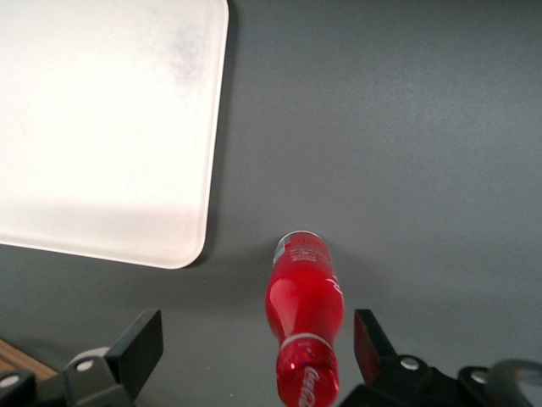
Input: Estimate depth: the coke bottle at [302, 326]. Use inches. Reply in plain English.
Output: 6.5 inches.
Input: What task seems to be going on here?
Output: The gripper seems to be about to pick up the bottle, perhaps to move it to the tray.
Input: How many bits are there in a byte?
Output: Eight bits
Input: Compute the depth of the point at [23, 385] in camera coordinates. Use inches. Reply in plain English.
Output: Around 3.5 inches.
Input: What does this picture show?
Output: A red Coca-Cola bottle stands between two black gripper fingers on a grey surface, with a white tray at the upper left.
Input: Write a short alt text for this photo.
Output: A robot gripper's view of a red bottle and a white tray on a grey surface.
